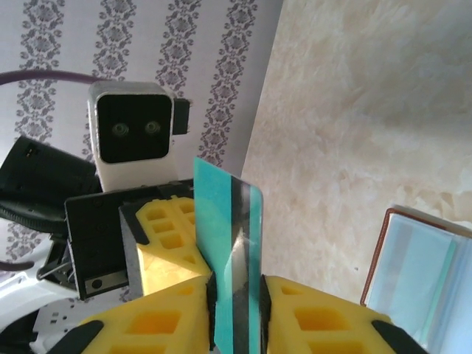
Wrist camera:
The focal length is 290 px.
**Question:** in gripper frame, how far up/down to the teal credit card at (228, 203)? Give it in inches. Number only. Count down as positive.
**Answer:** -0.9

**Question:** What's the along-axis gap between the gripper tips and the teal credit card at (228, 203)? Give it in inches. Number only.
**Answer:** 0.6

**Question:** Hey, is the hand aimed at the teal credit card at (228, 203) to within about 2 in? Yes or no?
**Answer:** Yes.

